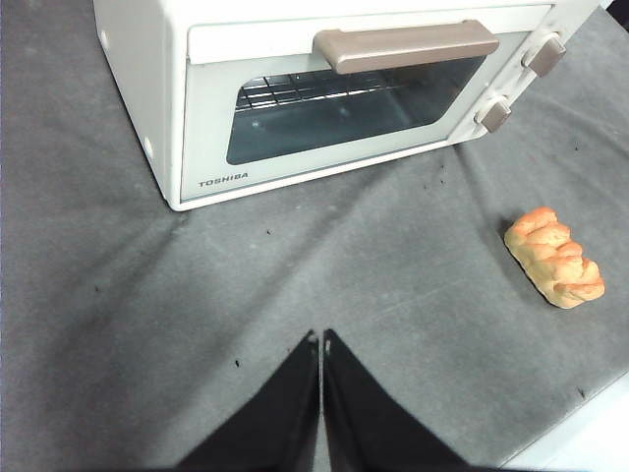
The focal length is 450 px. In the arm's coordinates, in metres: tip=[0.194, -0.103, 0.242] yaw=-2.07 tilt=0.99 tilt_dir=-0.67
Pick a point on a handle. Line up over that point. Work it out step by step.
Handle: at (352, 51)
Spot straight below the gripper: (243, 454)
Gap right in the picture: about 0.024 m
Gap up in the picture: about 0.179 m
Picture right, in the arm's axes = (cos(yaw), sin(yaw)) = (cos(-2.07), sin(-2.07)) = (-0.479, -0.878)
Picture up, in the arm's axes = (-sin(yaw), cos(yaw)) = (0.878, -0.479)
Move = gap right * picture right + gap up * picture up = 0.024 * (-0.479, -0.878) + 0.179 * (0.878, -0.479) = (0.146, -0.107) m
New position = tip + move = (0.194, -0.103) + (0.146, -0.107) = (0.340, -0.210) m
Length of the move = sqrt(0.146^2 + (-0.107)^2) = 0.181 m
Lined up already (within 0.02 m)? 0.181 >= 0.02, so no
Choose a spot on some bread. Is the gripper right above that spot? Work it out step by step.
Bread: at (566, 277)
Spot straight below the gripper: (243, 454)
Gap right in the picture: about 0.286 m
Gap up in the picture: about 0.156 m
Picture right, in the arm's axes = (cos(yaw), sin(yaw)) = (cos(-2.07), sin(-2.07)) = (-0.479, -0.878)
Picture up, in the arm's axes = (-sin(yaw), cos(yaw)) = (0.878, -0.479)
Move = gap right * picture right + gap up * picture up = 0.286 * (-0.479, -0.878) + 0.156 * (0.878, -0.479) = (0.000, -0.326) m
New position = tip + move = (0.194, -0.103) + (0.000, -0.326) = (0.194, -0.429) m
Length of the move = sqrt(0.000^2 + (-0.326)^2) = 0.326 m
Lined up (within 0.02 m)? 0.326 >= 0.02, so no
